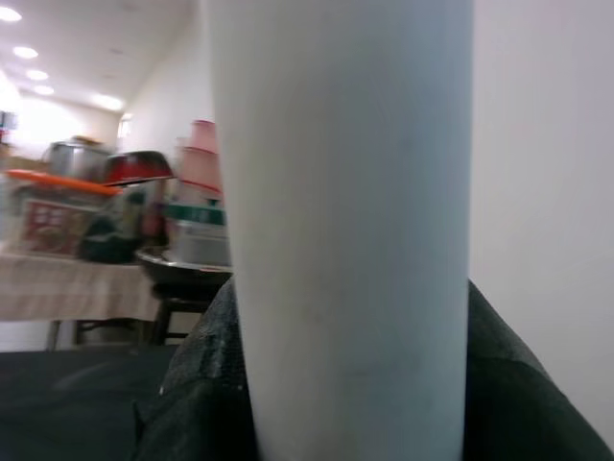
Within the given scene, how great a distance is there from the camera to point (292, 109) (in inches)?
2.10

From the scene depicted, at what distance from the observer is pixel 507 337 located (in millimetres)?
69

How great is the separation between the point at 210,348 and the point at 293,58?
0.047m

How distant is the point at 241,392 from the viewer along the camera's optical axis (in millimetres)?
60

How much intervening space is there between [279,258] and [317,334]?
1.2 cm

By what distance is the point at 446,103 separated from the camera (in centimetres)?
5.9

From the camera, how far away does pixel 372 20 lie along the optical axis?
0.171 feet

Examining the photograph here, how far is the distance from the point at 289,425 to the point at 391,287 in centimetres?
2.5

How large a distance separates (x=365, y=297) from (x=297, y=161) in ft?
0.072

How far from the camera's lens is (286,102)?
53 millimetres

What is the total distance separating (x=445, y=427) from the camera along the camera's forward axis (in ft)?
0.197

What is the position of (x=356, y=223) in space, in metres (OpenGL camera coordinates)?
(0.007, 0.001, -0.056)

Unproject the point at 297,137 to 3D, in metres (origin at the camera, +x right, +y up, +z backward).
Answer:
(-0.002, 0.013, -0.054)

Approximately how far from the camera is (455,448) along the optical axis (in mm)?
60

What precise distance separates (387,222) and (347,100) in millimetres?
18

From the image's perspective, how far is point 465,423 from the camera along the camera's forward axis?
0.063 metres

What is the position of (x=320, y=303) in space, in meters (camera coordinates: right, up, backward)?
(0.002, -0.011, -0.057)
